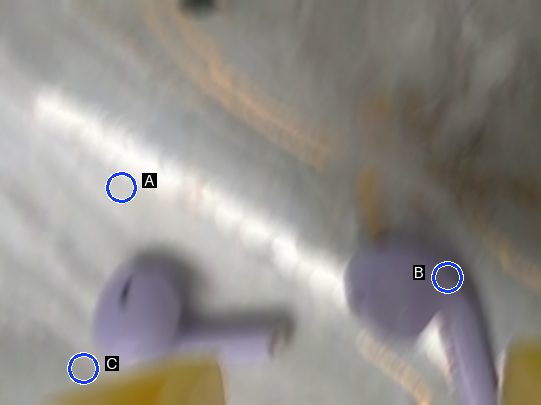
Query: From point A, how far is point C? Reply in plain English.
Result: roughly 0.039 meters
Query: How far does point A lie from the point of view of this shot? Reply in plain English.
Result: Depth: 0.134 meters.
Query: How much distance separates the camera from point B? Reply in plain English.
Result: The camera is 0.117 meters from point B.
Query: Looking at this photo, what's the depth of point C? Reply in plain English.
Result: About 0.150 meters.
